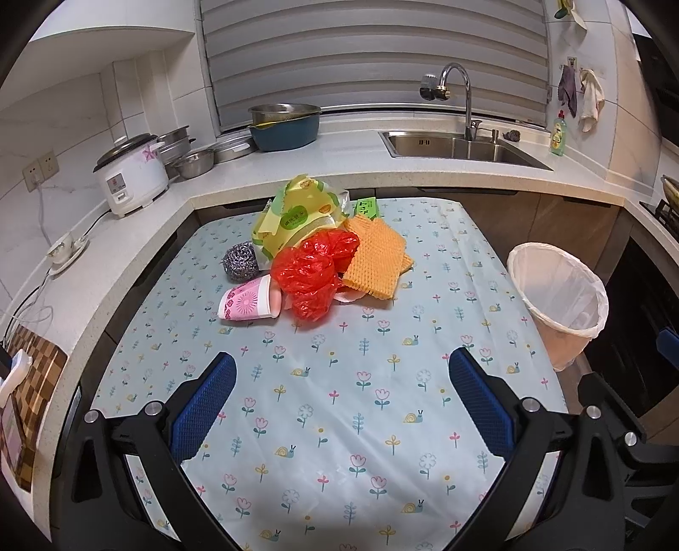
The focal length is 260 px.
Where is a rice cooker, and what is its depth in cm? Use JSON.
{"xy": [130, 173], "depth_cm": 55.4}
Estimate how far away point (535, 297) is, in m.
0.510
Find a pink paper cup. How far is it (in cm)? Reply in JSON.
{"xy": [255, 299], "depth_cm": 33.8}
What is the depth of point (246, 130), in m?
1.027
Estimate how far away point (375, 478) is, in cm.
18.8
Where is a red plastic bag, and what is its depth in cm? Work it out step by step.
Position in the image: (305, 270)
Endpoints: (277, 254), (340, 282)
Span in pixels = √((340 − 277)² + (282 − 254)²) = 69 px
Actual span ≈ 8.8 cm
Distance from the camera = focal length × actual span ÷ span in pixels = 260 × 8.8 ÷ 69 = 33.2 cm
